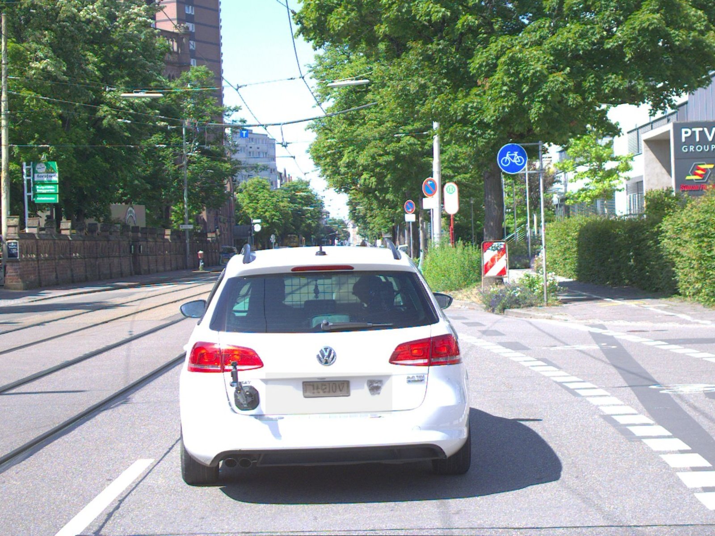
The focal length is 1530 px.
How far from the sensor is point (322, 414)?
799cm

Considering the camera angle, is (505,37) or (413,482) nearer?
(413,482)

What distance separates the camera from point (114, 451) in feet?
37.0

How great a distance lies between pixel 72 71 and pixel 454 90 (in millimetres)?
37010

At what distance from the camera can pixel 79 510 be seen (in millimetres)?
8861

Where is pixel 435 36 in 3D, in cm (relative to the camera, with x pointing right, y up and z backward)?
(180, 528, -3514)

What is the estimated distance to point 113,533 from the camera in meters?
8.20

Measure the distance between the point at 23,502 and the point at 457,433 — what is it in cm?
274

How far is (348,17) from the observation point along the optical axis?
36508 mm

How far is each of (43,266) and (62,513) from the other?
54.0 meters

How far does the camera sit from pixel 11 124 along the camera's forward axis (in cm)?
6424

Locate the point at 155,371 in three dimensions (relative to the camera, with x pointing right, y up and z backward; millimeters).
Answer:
(-2436, -1245, -18451)

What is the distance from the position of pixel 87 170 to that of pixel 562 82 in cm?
5215

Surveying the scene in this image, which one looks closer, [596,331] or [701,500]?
[701,500]

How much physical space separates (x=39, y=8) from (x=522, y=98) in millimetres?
45772

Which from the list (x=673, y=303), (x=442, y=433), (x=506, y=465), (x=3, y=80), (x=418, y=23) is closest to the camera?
(x=442, y=433)

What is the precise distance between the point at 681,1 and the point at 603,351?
44.4 feet

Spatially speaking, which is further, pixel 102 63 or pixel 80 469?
pixel 102 63

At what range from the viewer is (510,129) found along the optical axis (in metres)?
31.6

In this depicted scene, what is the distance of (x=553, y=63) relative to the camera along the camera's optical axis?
3049cm

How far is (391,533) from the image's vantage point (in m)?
8.04

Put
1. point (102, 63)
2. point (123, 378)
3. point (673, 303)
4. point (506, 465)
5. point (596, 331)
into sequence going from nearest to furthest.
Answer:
point (506, 465) < point (123, 378) < point (596, 331) < point (673, 303) < point (102, 63)

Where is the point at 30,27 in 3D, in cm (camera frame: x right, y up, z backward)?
(-1513, 1104, -7066)
